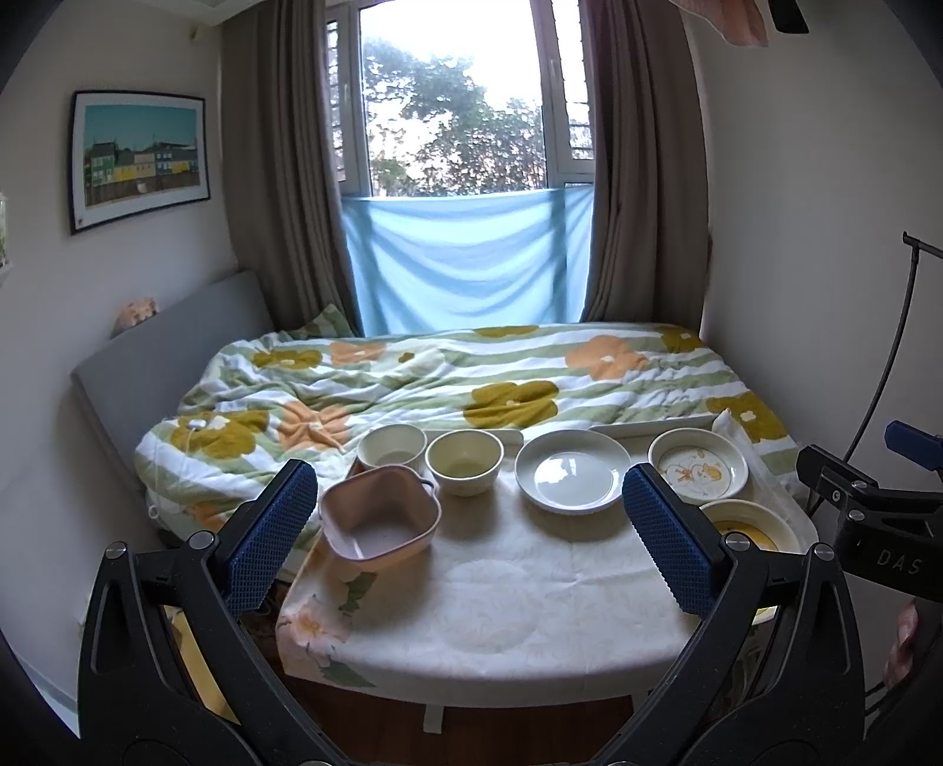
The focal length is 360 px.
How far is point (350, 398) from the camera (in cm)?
119.2
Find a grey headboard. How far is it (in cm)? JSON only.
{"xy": [164, 348], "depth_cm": 92.6}
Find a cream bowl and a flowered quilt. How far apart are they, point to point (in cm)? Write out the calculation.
Cream bowl: pixel (464, 461), depth ≈ 60.5 cm
Flowered quilt: pixel (472, 377), depth ≈ 130.4 cm
Gap in the image plane ≈ 11.6 cm
Depth gap = 130.4 − 60.5 = 69.9 cm
Straight-line distance = √(gap in the image plane² + depth gap²) = √(11.6² + 69.9²) = 70.9 cm
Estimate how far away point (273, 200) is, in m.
1.446
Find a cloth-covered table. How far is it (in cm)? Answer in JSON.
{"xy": [501, 601], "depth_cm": 38.4}
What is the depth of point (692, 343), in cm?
136.6
